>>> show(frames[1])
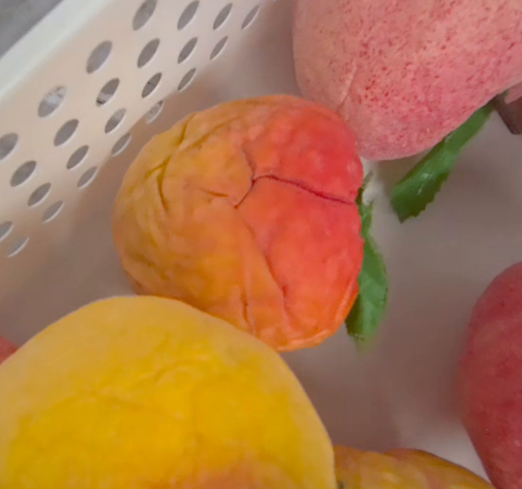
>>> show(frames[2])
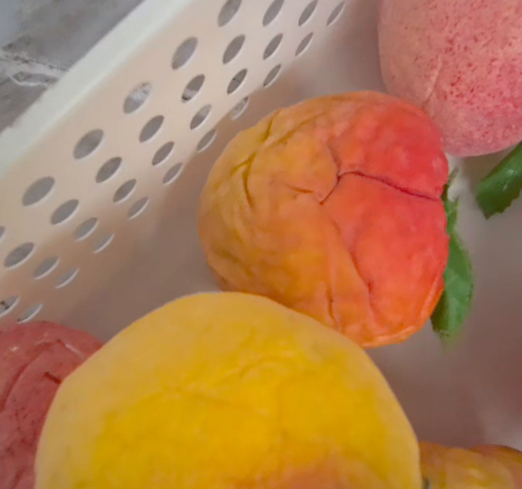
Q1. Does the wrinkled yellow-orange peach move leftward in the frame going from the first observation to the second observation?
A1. no

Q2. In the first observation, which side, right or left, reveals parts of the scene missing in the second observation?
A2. right

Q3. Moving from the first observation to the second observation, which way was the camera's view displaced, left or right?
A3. left

